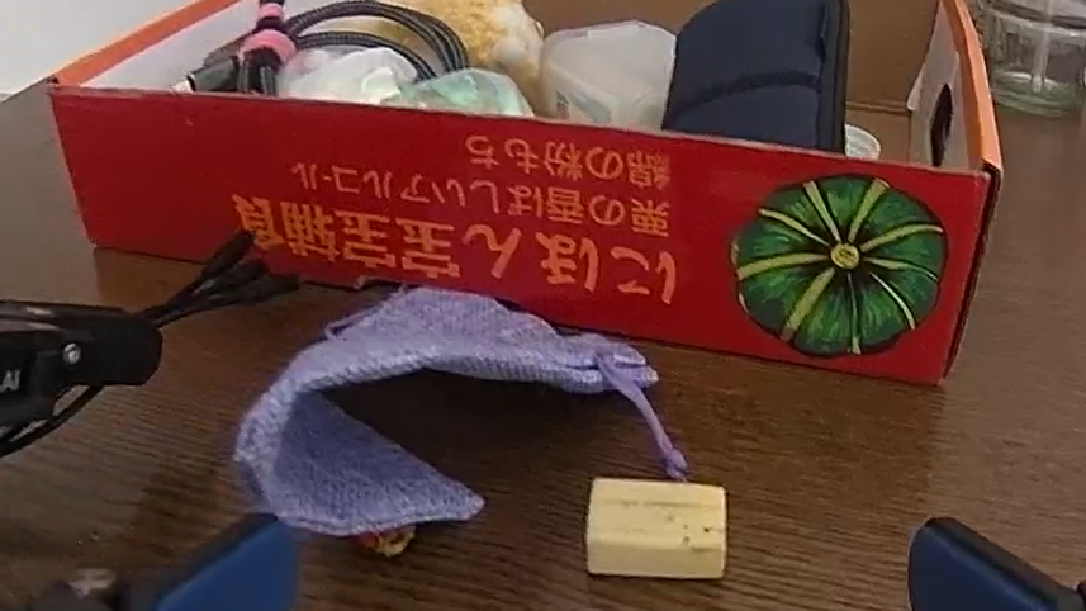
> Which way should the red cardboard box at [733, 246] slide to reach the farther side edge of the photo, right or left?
Left
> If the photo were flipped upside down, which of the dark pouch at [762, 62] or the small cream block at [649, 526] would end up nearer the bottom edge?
The dark pouch
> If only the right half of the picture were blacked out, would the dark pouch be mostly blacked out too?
Yes
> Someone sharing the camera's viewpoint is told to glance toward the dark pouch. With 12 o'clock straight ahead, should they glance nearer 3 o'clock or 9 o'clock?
3 o'clock
